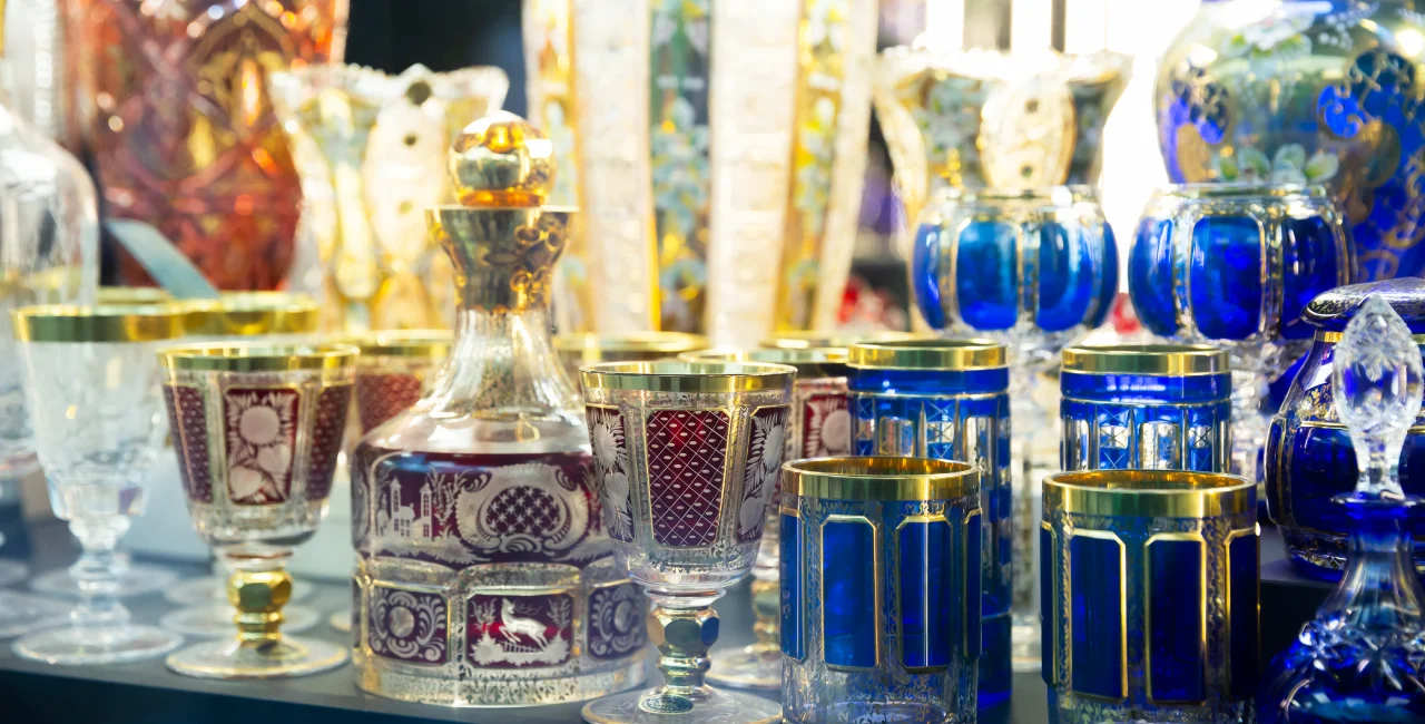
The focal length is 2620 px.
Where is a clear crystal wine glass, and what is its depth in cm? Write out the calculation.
Position in the image: (96, 459)
Endpoints: (92, 309), (98, 662)
Size in pixels = √((98 - 92)² + (662 - 309)²) = 353 px
Physical size ≈ 16.1 cm
Depth = focal length × physical size / size in pixels = 2620 × 16.1 / 353 = 119.5 cm
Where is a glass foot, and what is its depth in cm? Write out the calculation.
Position in the image: (258, 658)
Endpoints: (167, 662), (346, 654)
Size in pixels = √((346 - 167)² + (662 - 654)²) = 179 px
Physical size ≈ 7.8 cm
Depth = focal length × physical size / size in pixels = 2620 × 7.8 / 179 = 114.2 cm
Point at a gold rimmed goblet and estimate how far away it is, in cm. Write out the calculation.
Position in the image: (257, 485)
Endpoints: (257, 676), (259, 342)
Size in pixels = √((259 - 257)² + (676 - 342)²) = 334 px
Physical size ≈ 14.3 cm
Depth = focal length × physical size / size in pixels = 2620 × 14.3 / 334 = 112.2 cm
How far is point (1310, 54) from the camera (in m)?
1.108
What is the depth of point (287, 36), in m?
1.543
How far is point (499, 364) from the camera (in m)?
1.093
